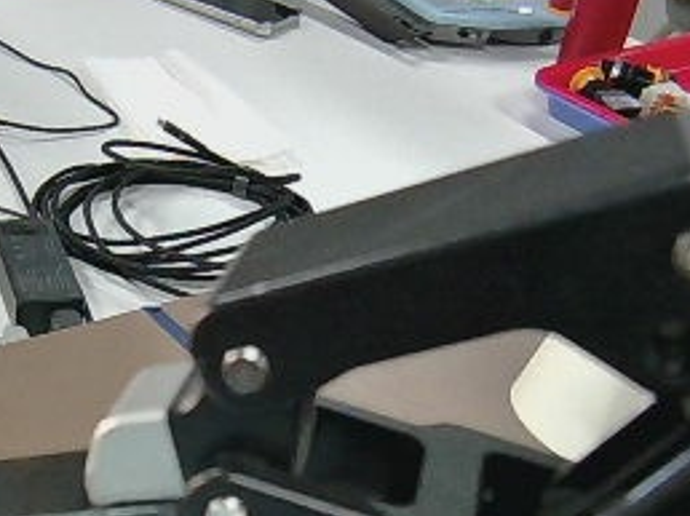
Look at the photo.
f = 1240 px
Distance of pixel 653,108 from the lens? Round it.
Approximately 124 cm.
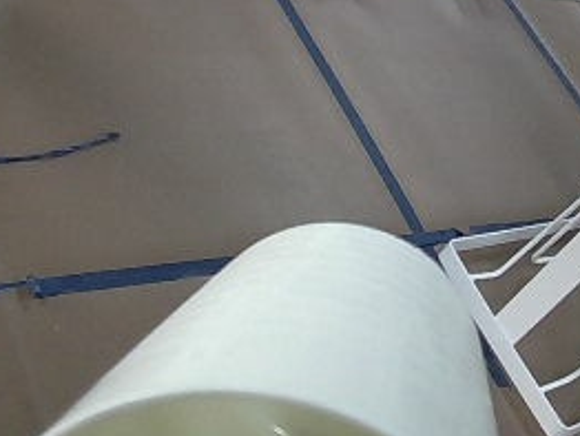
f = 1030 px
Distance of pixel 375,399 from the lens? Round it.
Approximately 14 cm.
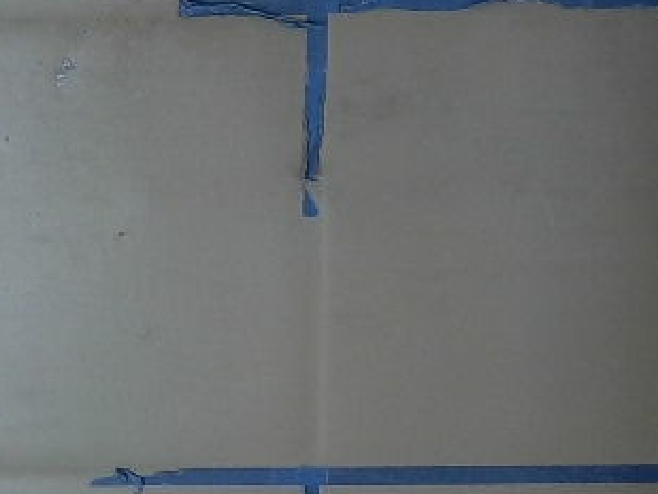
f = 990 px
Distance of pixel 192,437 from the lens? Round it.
Approximately 51 cm.
